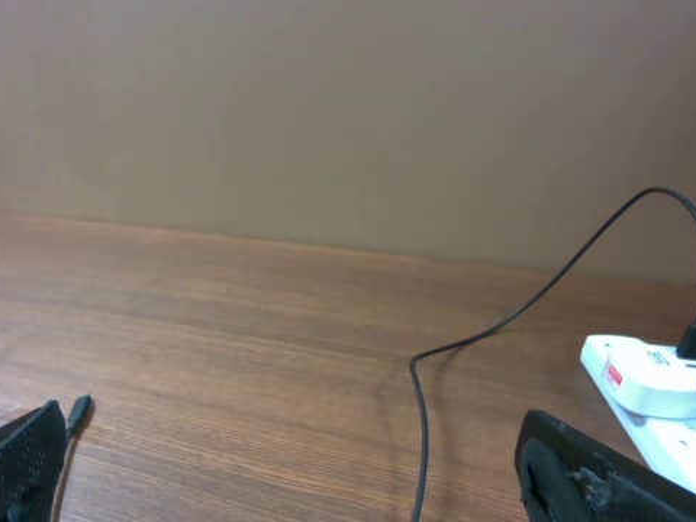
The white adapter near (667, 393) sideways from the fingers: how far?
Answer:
Measured sideways from the fingers, the position of the white adapter near (667, 393) is 24.6cm right.
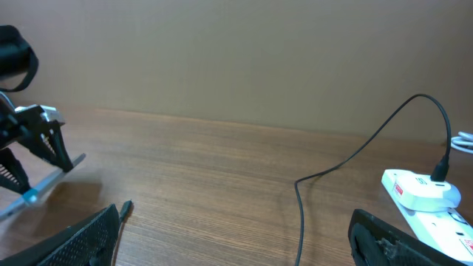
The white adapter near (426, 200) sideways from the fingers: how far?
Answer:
Measured sideways from the fingers, the position of the white adapter near (426, 200) is 24.6cm right.
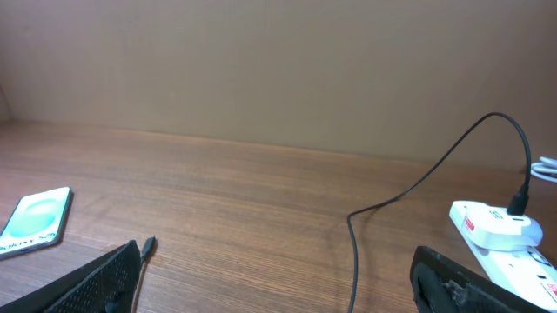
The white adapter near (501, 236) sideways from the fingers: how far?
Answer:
Measured sideways from the fingers, the position of the white adapter near (501, 236) is 24.6cm right.
